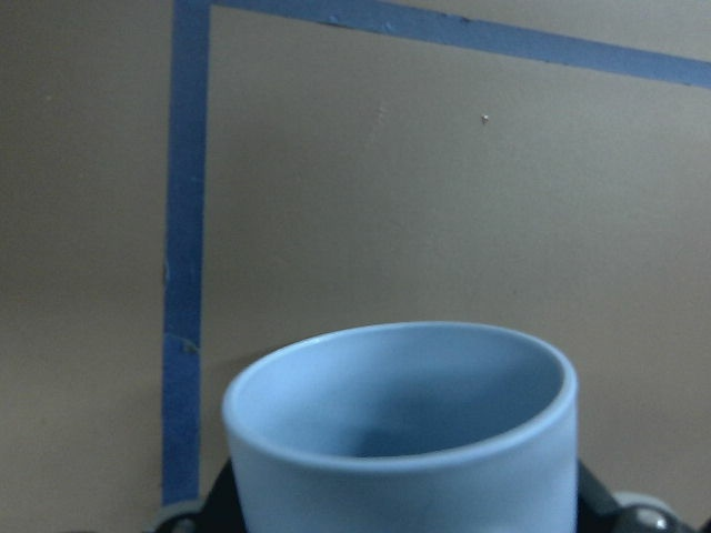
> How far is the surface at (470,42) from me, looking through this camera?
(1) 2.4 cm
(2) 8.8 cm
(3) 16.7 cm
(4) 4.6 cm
3
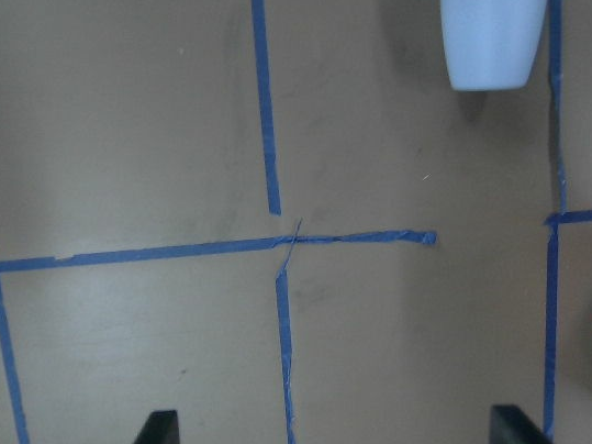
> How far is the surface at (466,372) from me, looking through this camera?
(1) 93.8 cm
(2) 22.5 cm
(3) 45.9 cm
3
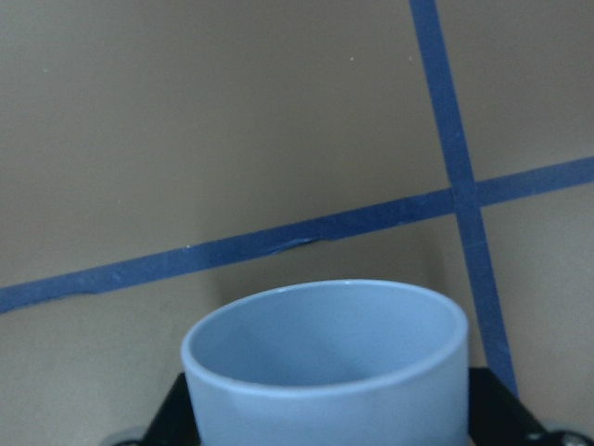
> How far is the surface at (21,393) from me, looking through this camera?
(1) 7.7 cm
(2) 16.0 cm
2
